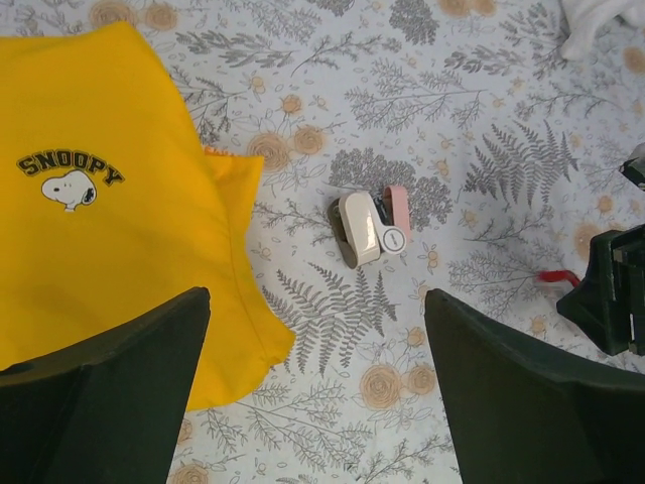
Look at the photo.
How far must the end effector move forward until its tips are level with the yellow cloth at [117, 209] (mm)? Answer in JSON. -> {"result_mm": 104}
gripper to the yellow cloth at [117, 209]: go left or go right? Answer in JSON. -> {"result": "left"}
